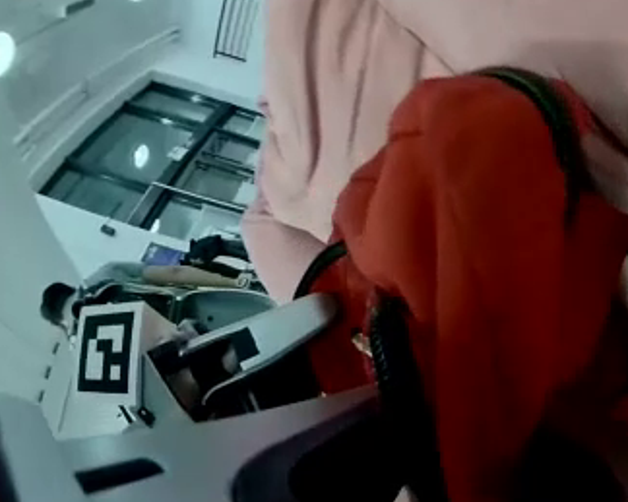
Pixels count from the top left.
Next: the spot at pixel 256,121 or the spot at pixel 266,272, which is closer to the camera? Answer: For the spot at pixel 256,121 versus the spot at pixel 266,272, closer to the camera is the spot at pixel 266,272.
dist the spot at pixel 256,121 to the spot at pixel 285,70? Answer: Between the spot at pixel 256,121 and the spot at pixel 285,70, the distance is 508.3 centimeters.
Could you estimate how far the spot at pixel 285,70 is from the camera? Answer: The estimated depth of the spot at pixel 285,70 from the camera is 25.8 centimeters.
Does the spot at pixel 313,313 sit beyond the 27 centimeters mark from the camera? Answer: No
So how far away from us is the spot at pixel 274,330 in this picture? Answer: From the viewpoint of this photo, the spot at pixel 274,330 is 17.1 centimeters away.
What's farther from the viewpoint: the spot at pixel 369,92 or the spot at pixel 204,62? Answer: Between the spot at pixel 369,92 and the spot at pixel 204,62, the more distant from the lens is the spot at pixel 204,62.
